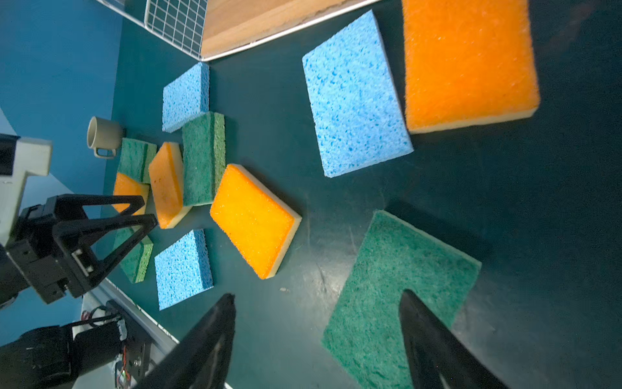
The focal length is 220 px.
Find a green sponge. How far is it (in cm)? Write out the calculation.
Position in the image: (201, 131)
Endpoints: (203, 115), (204, 204)
Size in the image = √((204 − 203)² + (204 − 115)²) = 89 px
True size ≈ 11.4 cm
Distance from the camera = focal length × true size ÷ size in the image = 220 × 11.4 ÷ 89 = 28.2 cm
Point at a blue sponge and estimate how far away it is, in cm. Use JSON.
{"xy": [361, 133], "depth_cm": 18.5}
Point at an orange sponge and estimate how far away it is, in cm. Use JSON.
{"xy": [256, 219], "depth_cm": 23.6}
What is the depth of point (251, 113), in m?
0.280
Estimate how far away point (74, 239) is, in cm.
22.3
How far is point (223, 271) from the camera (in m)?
0.287
